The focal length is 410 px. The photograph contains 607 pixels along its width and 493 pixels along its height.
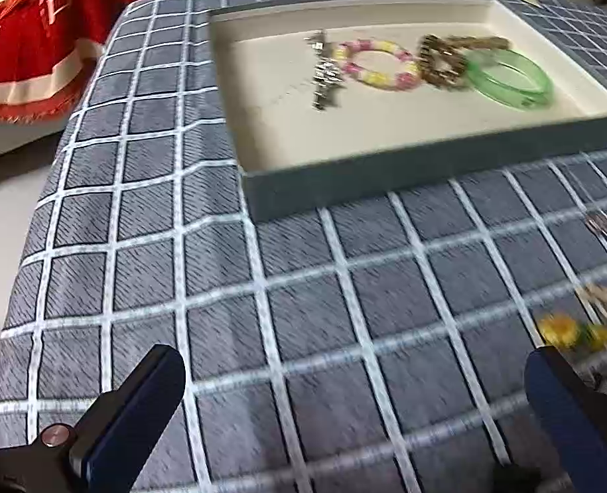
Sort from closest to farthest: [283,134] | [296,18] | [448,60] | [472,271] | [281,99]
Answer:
[472,271] → [283,134] → [281,99] → [448,60] → [296,18]

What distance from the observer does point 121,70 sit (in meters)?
0.300

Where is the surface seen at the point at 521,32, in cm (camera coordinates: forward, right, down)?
(31.6, 20.7, -20.9)

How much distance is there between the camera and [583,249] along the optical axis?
192mm

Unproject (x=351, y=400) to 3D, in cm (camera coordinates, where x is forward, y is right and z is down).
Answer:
(15.6, 1.8, 6.2)

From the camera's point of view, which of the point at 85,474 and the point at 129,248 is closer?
the point at 85,474

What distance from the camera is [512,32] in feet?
1.076

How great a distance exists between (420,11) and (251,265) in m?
0.309

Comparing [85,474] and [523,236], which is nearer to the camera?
[85,474]

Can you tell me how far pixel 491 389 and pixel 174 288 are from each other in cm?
15.2

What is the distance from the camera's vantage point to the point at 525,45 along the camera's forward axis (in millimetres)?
318

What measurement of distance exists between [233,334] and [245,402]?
31mm

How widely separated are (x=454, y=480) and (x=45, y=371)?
0.608ft

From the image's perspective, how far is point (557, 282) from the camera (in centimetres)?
18.2

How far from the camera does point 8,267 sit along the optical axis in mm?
856

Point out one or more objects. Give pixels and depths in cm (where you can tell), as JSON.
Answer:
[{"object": "yellow ring", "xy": [592, 352]}, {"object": "silver pendant", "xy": [325, 76], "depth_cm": 27.5}]

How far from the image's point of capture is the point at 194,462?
0.144m

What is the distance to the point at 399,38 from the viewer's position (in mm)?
326
